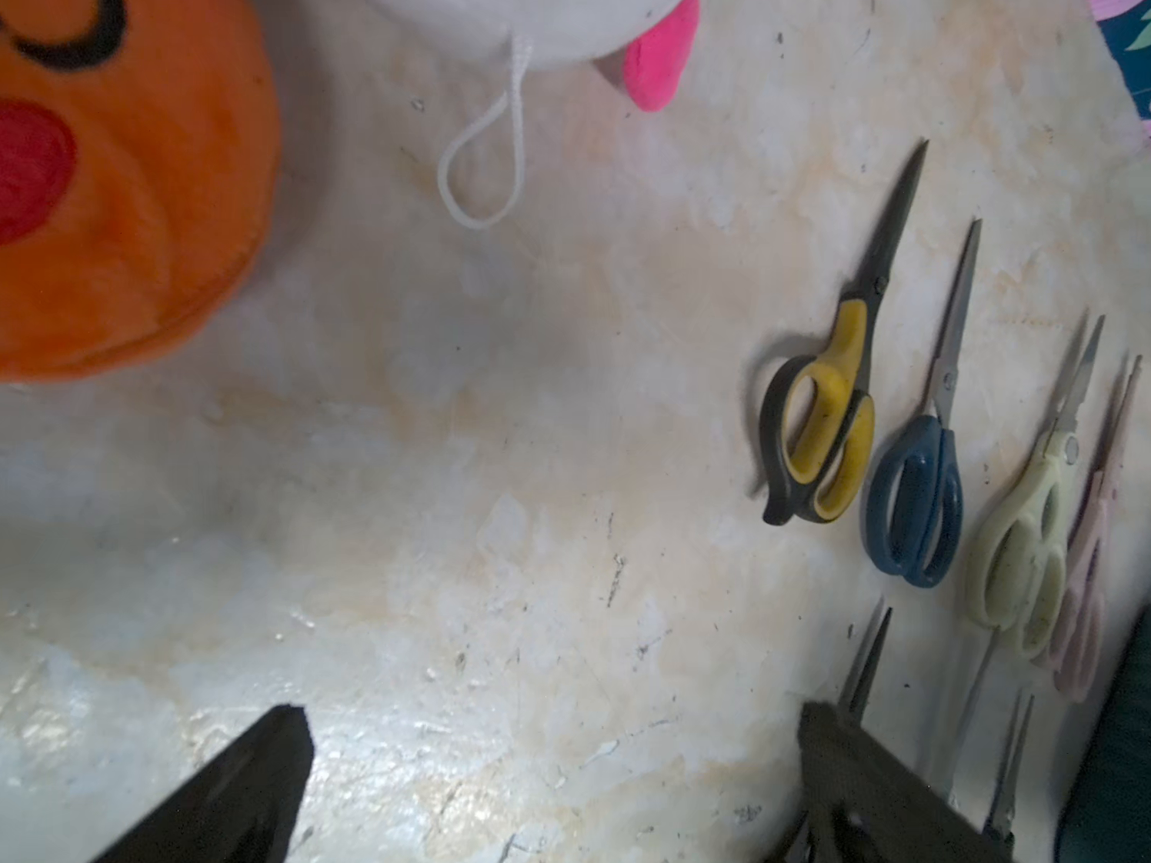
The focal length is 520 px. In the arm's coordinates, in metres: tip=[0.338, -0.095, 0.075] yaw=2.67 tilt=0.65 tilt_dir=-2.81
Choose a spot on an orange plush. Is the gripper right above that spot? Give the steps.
Orange plush: pixel (48, 173)
Going straight down, the gripper lands at: (463, 620)
Error right in the picture ≈ -0.072 m
Error up in the picture ≈ 0.084 m
Picture right, in the arm's axes = (cos(yaw), sin(yaw)) = (cos(2.67), sin(2.67)) = (-0.891, 0.454)
Picture up, in the arm's axes = (-sin(yaw), cos(yaw)) = (-0.454, -0.891)
Move = error right · picture right + error up · picture up = -0.072 · (-0.891, 0.454) + 0.084 · (-0.454, -0.891) = (0.026, -0.108) m
Target = tip + move = (0.338, -0.095) + (0.026, -0.108) = (0.364, -0.203) m
Distance to move = √(0.026² + (-0.108)²) = 0.111 m
Lined up (within 0.02 m)? 0.111 ≥ 0.02, so no
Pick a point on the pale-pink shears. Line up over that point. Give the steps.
Pale-pink shears: pixel (1084, 612)
Going straight down, the gripper lands at: (463, 620)
Error right in the picture ≈ 0.390 m
Error up in the picture ≈ -0.055 m
Picture right, in the arm's axes = (cos(yaw), sin(yaw)) = (cos(2.67), sin(2.67)) = (-0.891, 0.454)
Picture up, in the arm's axes = (-sin(yaw), cos(yaw)) = (-0.454, -0.891)
Move = error right · picture right + error up · picture up = 0.390 · (-0.891, 0.454) + (-0.055) · (-0.454, -0.891) = (-0.323, 0.226) m
Target = tip + move = (0.338, -0.095) + (-0.323, 0.226) = (0.015, 0.131) m
Distance to move = √((-0.323)² + 0.226²) = 0.394 m
Lined up before moving (within 0.02 m)? 0.394 ≥ 0.02, so no
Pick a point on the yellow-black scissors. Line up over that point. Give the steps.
Yellow-black scissors: pixel (828, 421)
Going straight down, the gripper lands at: (463, 620)
Error right in the picture ≈ 0.140 m
Error up in the picture ≈ 0.054 m
Picture right, in the arm's axes = (cos(yaw), sin(yaw)) = (cos(2.67), sin(2.67)) = (-0.891, 0.454)
Picture up, in the arm's axes = (-sin(yaw), cos(yaw)) = (-0.454, -0.891)
Move = error right · picture right + error up · picture up = 0.140 · (-0.891, 0.454) + 0.054 · (-0.454, -0.891) = (-0.149, 0.015) m
Target = tip + move = (0.338, -0.095) + (-0.149, 0.015) = (0.189, -0.080) m
Distance to move = √((-0.149)² + 0.015²) = 0.150 m
Lined up before moving (within 0.02 m)? 0.150 ≥ 0.02, so no
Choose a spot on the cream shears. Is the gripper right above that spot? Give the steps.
Cream shears: pixel (1019, 557)
Going straight down, the gripper lands at: (463, 620)
Error right in the picture ≈ 0.298 m
Error up in the picture ≈ -0.012 m, ignoring height (the point only appears above the landing spot because of the viewpoint)
Picture right, in the arm's axes = (cos(yaw), sin(yaw)) = (cos(2.67), sin(2.67)) = (-0.891, 0.454)
Picture up, in the arm's axes = (-sin(yaw), cos(yaw)) = (-0.454, -0.891)
Move = error right · picture right + error up · picture up = 0.298 · (-0.891, 0.454) + (-0.012) · (-0.454, -0.891) = (-0.260, 0.146) m
Target = tip + move = (0.338, -0.095) + (-0.260, 0.146) = (0.078, 0.051) m
Distance to move = √((-0.260)² + 0.146²) = 0.298 m
Lined up (within 0.02 m)? 0.298 ≥ 0.02, so no
